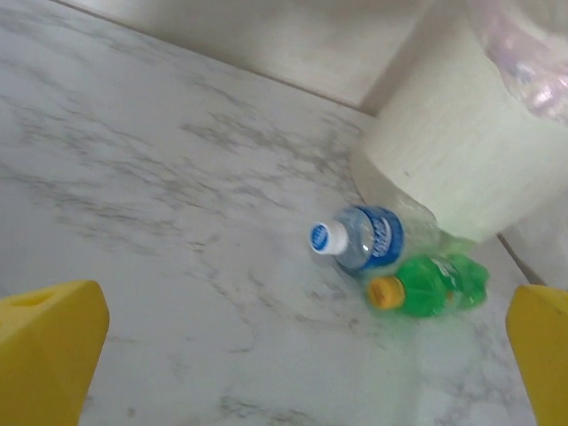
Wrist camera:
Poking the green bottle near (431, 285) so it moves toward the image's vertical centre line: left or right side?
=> Right
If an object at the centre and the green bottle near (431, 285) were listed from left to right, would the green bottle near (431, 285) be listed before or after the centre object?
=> After
